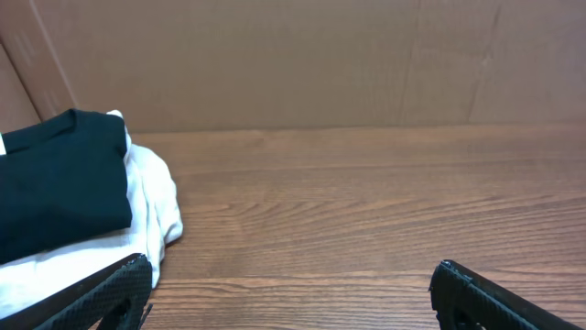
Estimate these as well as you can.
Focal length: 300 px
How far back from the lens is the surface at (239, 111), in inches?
Around 24.1 inches.
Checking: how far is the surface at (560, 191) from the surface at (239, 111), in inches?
Roughly 21.4 inches.
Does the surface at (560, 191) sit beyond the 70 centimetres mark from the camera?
No
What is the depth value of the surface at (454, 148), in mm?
Maybe 530 millimetres.
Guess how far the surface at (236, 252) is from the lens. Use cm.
32.7 centimetres.
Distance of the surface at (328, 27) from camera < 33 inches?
Yes
